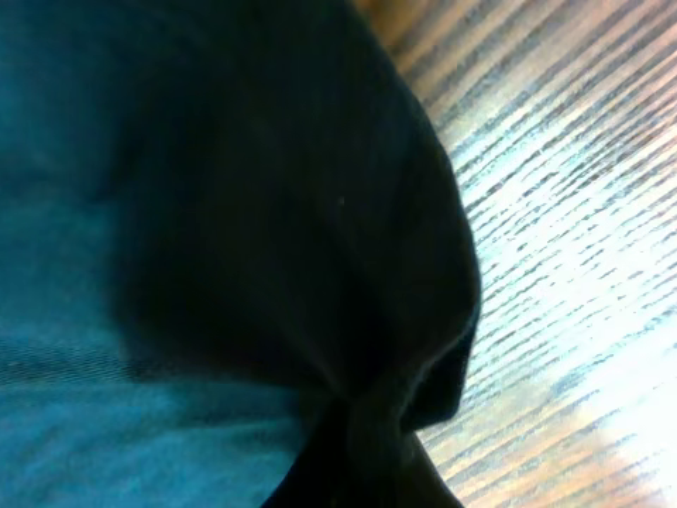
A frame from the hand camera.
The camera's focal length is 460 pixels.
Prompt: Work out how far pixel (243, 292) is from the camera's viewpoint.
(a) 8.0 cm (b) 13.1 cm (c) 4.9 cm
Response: a

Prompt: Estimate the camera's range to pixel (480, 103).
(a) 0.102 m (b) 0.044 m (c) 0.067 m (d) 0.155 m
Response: c

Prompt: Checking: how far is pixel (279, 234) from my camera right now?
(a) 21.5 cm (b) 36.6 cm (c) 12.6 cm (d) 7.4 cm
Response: d

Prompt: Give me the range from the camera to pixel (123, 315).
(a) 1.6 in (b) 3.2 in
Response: b

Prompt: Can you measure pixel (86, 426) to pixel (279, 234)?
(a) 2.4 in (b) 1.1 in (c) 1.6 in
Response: a

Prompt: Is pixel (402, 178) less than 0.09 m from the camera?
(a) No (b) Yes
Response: b

